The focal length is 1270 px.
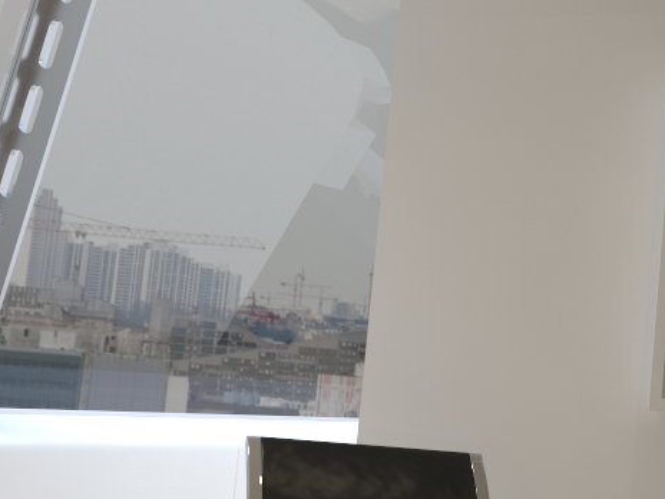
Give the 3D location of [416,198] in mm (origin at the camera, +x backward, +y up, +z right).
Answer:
(-3776, 152, 250)

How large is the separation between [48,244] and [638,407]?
3.45 metres

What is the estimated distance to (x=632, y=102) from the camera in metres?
3.52

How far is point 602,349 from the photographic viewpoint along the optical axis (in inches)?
137

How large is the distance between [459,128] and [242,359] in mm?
3802

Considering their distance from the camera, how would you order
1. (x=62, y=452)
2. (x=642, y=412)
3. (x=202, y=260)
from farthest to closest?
(x=202, y=260) > (x=62, y=452) > (x=642, y=412)

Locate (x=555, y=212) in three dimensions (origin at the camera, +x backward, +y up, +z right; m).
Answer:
(-3.58, 0.10, 0.63)

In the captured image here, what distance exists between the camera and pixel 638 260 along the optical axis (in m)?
3.46

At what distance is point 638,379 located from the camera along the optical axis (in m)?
3.42

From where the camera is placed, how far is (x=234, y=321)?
23.5 ft

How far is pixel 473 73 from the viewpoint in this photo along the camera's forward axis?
3738 millimetres

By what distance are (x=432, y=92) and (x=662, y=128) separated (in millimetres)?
705

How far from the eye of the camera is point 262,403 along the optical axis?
7.55 metres

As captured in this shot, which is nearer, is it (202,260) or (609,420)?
(609,420)

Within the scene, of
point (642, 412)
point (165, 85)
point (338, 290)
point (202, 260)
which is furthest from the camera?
point (338, 290)

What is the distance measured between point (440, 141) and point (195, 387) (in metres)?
3.67

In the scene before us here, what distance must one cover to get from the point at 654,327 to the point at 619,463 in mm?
380

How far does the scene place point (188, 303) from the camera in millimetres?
6849

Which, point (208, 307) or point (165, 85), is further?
point (208, 307)

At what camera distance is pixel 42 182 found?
19.4 ft

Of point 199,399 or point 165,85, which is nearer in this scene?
point 165,85

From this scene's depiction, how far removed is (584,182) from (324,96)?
3688 millimetres

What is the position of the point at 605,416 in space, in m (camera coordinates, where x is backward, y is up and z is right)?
(-3.45, -0.46, 0.75)
